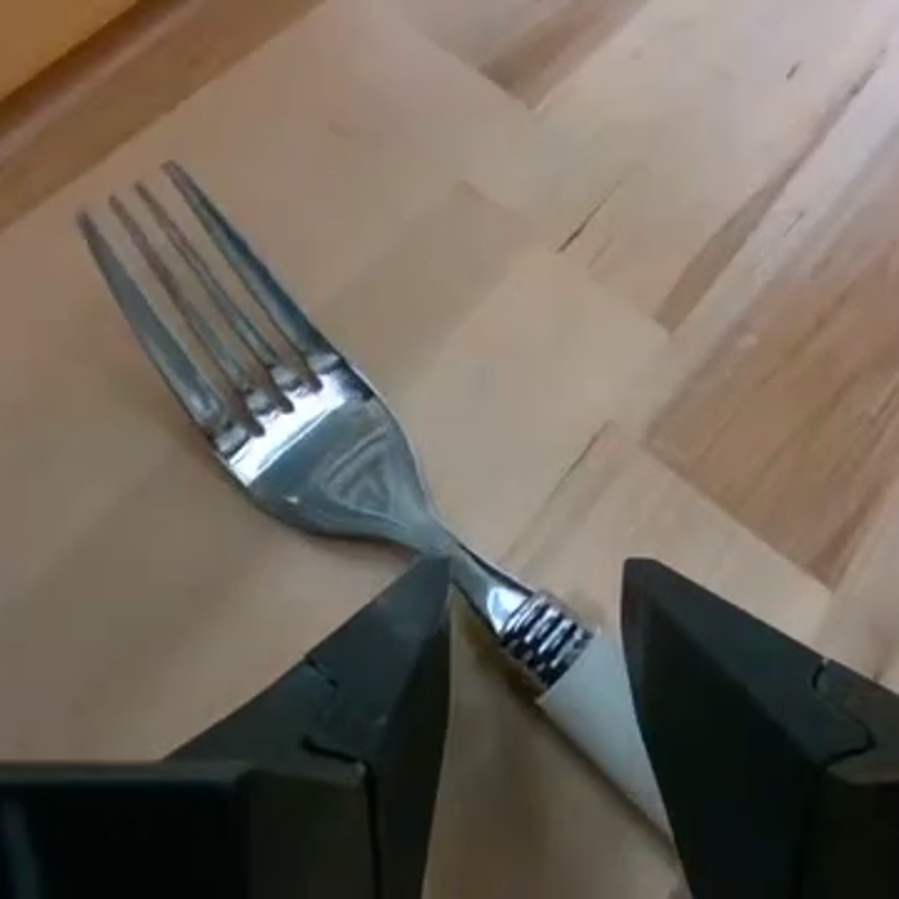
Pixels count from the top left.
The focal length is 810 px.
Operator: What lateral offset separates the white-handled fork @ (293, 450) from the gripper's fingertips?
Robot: 35 mm to the left
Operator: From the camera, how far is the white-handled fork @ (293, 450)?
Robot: 114 mm
